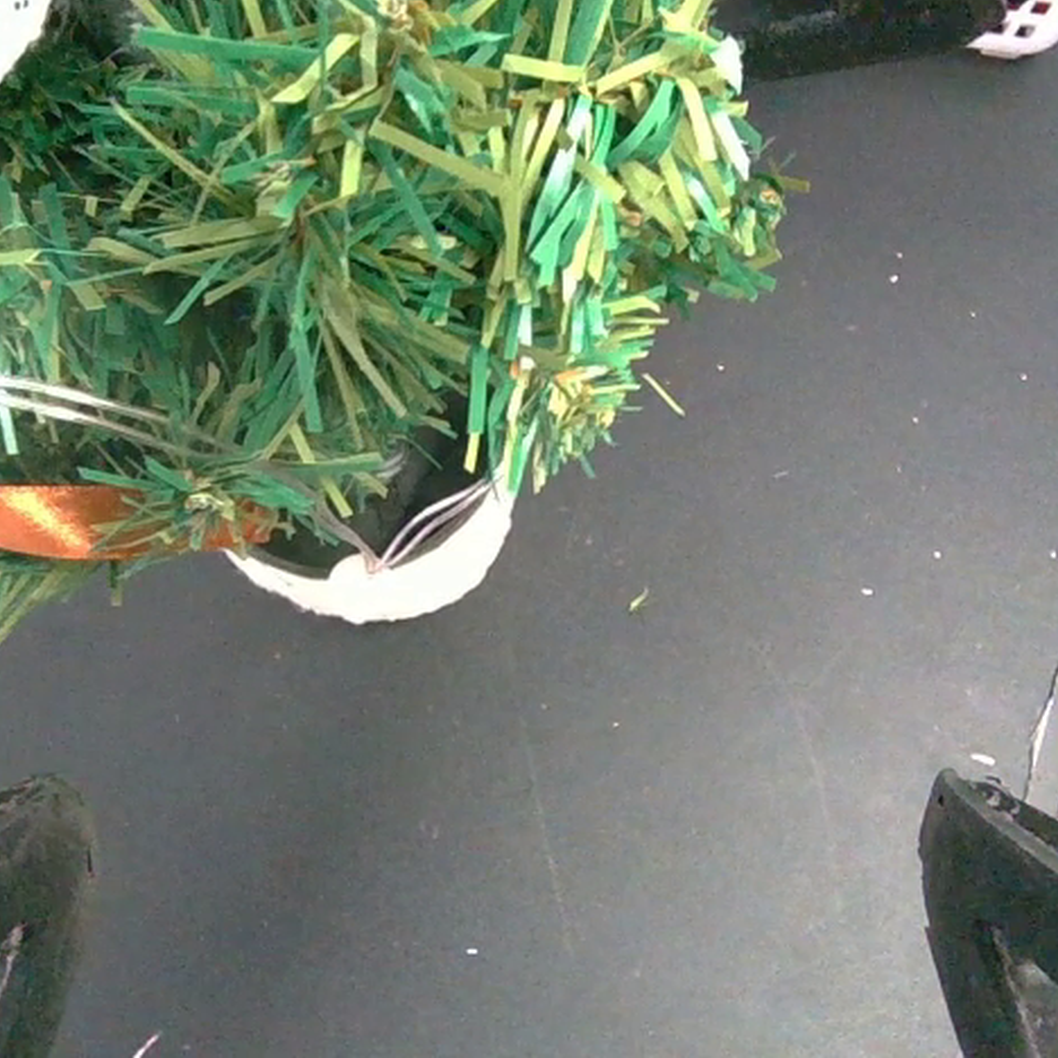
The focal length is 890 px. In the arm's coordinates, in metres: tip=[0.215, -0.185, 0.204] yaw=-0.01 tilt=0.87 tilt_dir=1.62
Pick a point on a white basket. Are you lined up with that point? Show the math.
White basket: at (1050, 16)
Going straight down, the gripper lands at: (559, 889)
Gap right in the image: about 0.205 m
Gap up in the image: about 0.324 m
Image right, in the arm's axes = (cos(yaw), sin(yaw)) = (cos(-0.01), sin(-0.01)) = (1.000, -0.010)
Image up, in the arm's axes = (-sin(yaw), cos(yaw)) = (0.010, 1.000)
Move = gap right * image right + gap up * image up = 0.205 * (1.000, -0.010) + 0.324 * (0.010, 1.000) = (0.208, 0.322) m
Target = tip + move = (0.215, -0.185) + (0.208, 0.322) = (0.423, 0.137) m
Distance to move = sqrt(0.208^2 + 0.322^2) = 0.383 m
Lined up (within 0.02 m)? 0.383 >= 0.02, so no
